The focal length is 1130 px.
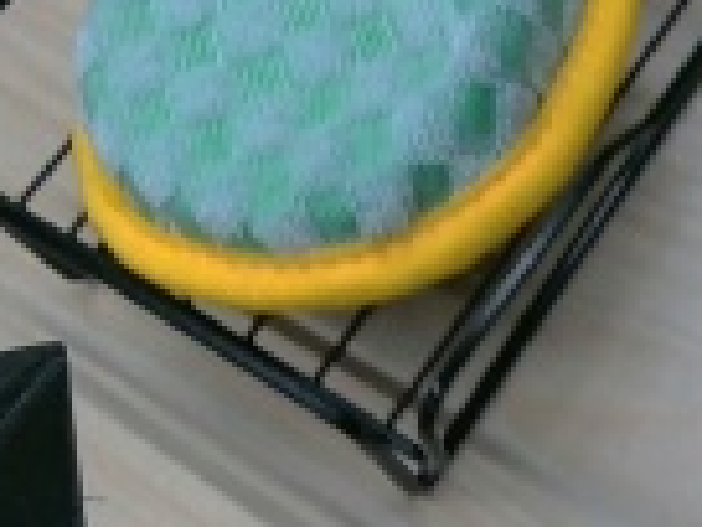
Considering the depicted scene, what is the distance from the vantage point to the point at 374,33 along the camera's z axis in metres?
0.210

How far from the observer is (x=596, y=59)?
0.685ft

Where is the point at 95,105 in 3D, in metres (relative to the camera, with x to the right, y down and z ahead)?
(-0.049, -0.031, 0.229)

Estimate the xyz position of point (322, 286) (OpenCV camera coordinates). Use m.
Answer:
(-0.004, 0.004, 0.203)

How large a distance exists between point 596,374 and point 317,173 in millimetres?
77

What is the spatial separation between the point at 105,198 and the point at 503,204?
81 millimetres

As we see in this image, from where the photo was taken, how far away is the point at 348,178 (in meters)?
0.199

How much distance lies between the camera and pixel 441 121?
7.76 inches

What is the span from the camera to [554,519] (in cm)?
22.1

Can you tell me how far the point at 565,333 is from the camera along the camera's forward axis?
0.788 ft

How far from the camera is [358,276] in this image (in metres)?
0.201

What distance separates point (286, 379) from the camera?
0.230 meters

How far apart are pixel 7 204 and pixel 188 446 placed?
67 millimetres

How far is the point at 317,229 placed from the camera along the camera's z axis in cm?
20.1

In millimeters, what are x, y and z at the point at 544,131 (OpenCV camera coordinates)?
(35, -24, 202)
